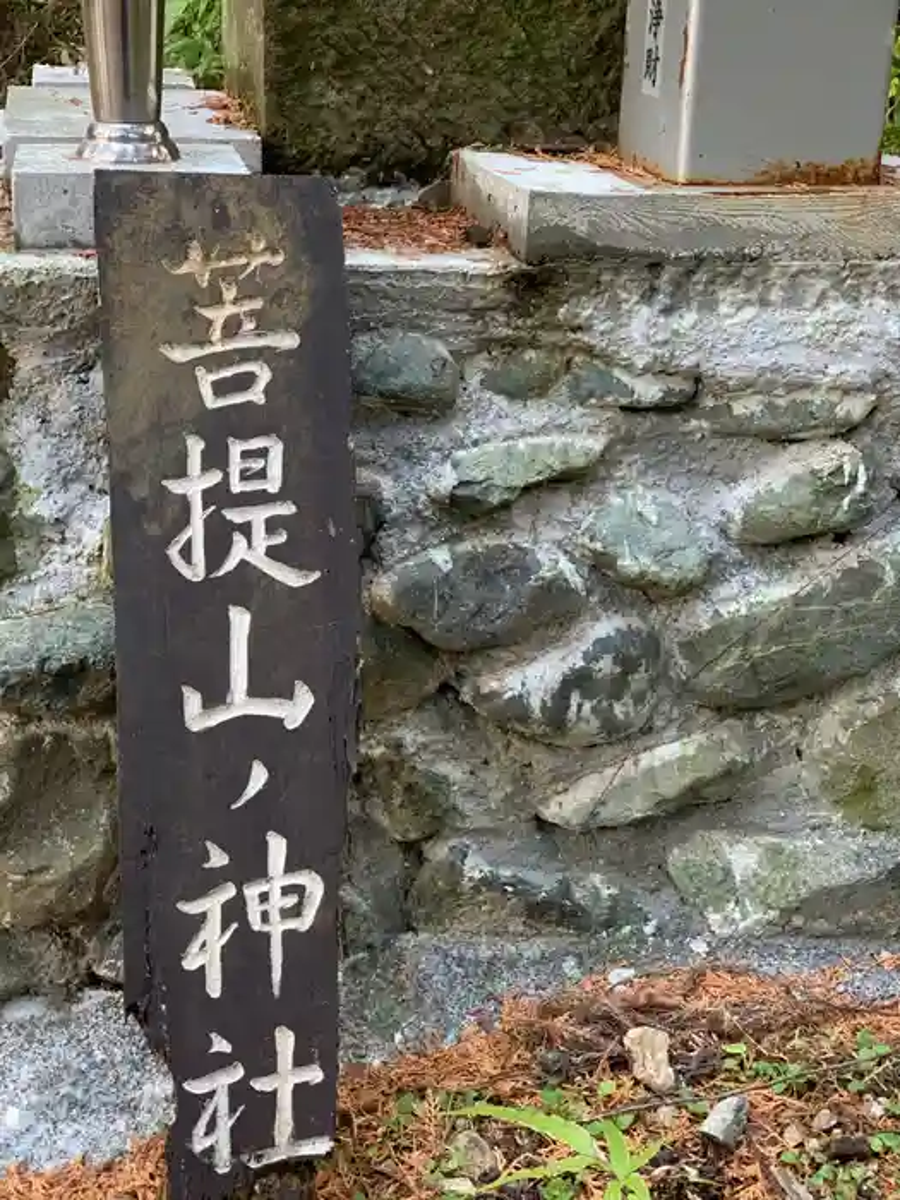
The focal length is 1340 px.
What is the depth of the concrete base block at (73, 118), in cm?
173.4
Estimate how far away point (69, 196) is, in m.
1.394
